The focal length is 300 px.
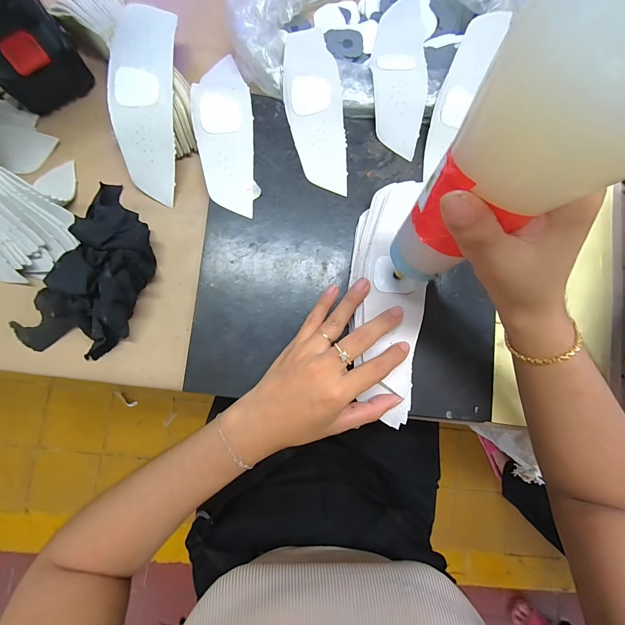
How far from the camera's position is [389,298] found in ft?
0.872

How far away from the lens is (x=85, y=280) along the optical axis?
25.5 centimetres

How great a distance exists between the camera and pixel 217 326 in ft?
0.943

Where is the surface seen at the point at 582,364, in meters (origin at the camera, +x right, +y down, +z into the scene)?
(0.192, 0.037, 0.215)

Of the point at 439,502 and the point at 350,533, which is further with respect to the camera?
the point at 439,502

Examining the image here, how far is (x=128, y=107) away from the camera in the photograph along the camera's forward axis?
27.9cm

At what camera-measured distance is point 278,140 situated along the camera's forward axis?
30.8 centimetres

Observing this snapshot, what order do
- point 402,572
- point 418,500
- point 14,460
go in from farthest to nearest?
1. point 14,460
2. point 418,500
3. point 402,572

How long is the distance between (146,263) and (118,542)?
23.6 cm

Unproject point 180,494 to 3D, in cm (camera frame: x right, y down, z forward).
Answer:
(-10.8, 14.8, 24.5)

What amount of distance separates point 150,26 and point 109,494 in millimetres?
421

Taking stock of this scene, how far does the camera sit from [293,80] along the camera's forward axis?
0.300m

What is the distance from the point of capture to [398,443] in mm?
450

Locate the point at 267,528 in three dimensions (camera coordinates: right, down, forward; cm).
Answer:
(-5.1, 24.3, 33.9)

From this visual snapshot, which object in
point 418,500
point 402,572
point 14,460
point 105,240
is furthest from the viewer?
point 14,460

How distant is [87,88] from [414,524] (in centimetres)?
66.2

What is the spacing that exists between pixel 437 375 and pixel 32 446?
4.143ft

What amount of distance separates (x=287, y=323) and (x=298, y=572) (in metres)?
0.203

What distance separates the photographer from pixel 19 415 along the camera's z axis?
0.968 metres

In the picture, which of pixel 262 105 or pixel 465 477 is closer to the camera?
pixel 262 105

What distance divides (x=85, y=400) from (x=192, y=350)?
3.246 ft

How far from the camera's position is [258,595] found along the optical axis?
0.699 ft

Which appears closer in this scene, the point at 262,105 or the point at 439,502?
the point at 262,105
